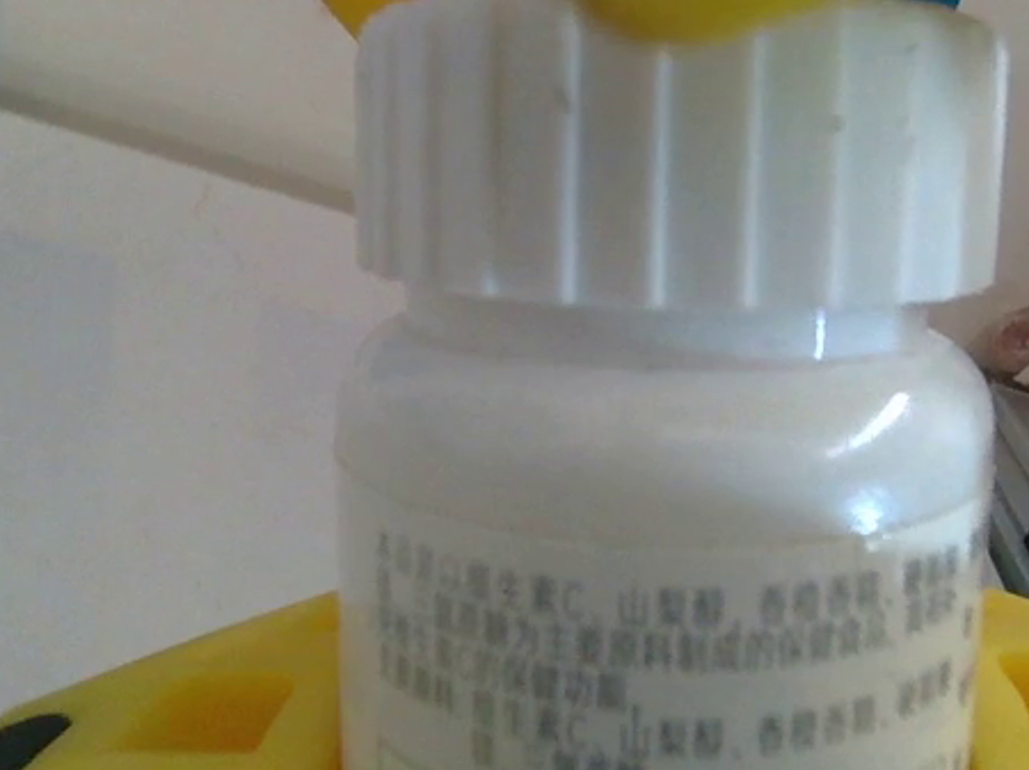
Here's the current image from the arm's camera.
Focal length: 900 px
Query: Picture-wise, does getting the white bottle near <664, 439> to the ribbed white cap near <806, 163> require moving it down or up?
A: up B: down
Result: A
Query: Does the ribbed white cap near <806, 163> have to move left or right to be centred horizontally in the picture?
A: left B: right
Result: A
Query: Compared with 3cm, is the ribbed white cap near <806, 163> narrower?
A: Yes B: No
Result: A
